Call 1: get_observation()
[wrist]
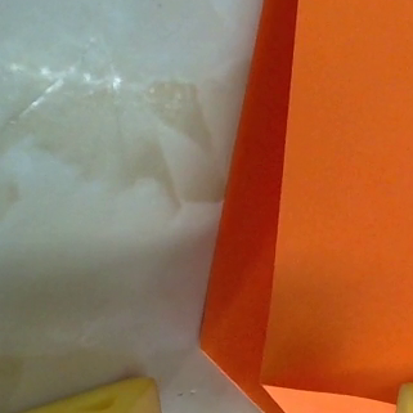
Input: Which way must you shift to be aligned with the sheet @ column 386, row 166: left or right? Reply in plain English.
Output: Hmm, right.
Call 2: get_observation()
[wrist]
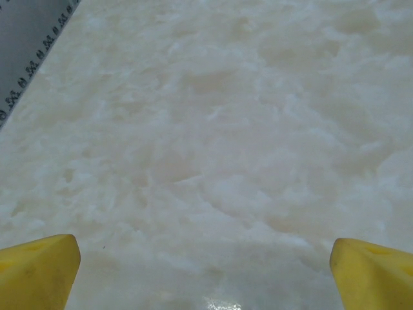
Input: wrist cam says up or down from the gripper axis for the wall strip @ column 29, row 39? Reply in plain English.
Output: Up, as the camera sees it.
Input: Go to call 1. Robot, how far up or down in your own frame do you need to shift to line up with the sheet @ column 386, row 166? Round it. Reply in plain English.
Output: Move 4 cm up.
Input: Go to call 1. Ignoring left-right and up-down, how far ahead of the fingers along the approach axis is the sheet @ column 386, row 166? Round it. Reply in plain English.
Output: The sheet @ column 386, row 166: 3 cm.
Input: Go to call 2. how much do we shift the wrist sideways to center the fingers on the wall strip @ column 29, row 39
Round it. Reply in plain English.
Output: My estimate is 25 cm left.
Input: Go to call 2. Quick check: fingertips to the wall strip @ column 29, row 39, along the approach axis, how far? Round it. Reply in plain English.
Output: 32 cm more.
